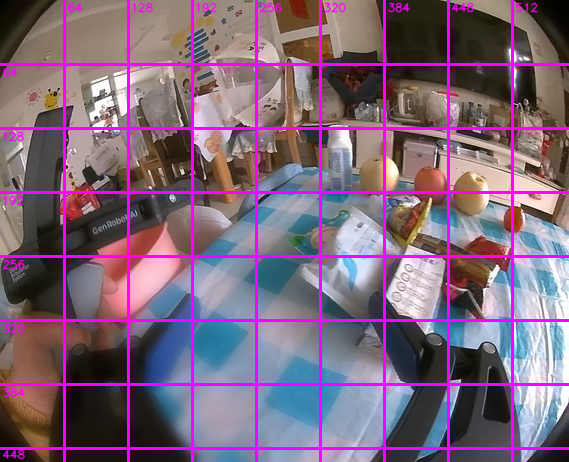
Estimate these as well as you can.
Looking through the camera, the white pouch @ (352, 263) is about 22.6 cm away.
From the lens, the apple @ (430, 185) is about 33.2 cm away.
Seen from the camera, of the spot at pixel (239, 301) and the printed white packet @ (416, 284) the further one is the spot at pixel (239, 301).
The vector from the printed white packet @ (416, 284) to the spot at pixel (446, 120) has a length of 127.7 cm.
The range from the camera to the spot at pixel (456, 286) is 17.5 cm.
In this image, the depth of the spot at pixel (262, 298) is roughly 25.1 cm.
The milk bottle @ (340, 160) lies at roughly 39.6 cm from the camera.
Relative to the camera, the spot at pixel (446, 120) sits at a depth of 88.4 cm.
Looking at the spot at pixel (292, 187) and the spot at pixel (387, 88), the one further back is the spot at pixel (387, 88).
